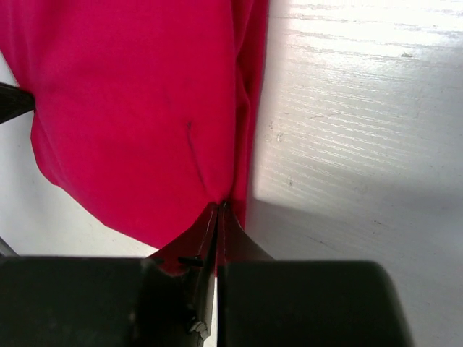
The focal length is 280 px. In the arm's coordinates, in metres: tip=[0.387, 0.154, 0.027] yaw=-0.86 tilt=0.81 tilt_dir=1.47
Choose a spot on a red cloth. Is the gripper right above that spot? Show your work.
Red cloth: at (145, 86)
Where the gripper would land: (229, 203)
Gap right in the picture ≈ -0.058 m
Gap up in the picture ≈ 0.060 m
Picture right, in the arm's axes = (cos(yaw), sin(yaw)) = (cos(-0.86), sin(-0.86)) = (0.652, -0.758)
Picture up, in the arm's axes = (-sin(yaw), cos(yaw)) = (0.758, 0.652)
Move = gap right · picture right + gap up · picture up = -0.058 · (0.652, -0.758) + 0.060 · (0.758, 0.652) = (0.008, 0.083) m
Target = tip + move = (0.387, 0.154) + (0.008, 0.083) = (0.395, 0.237) m
Distance to move = √(0.008² + 0.083²) = 0.083 m
Lined up (within 0.02 m)? 0.083 ≥ 0.02, so no
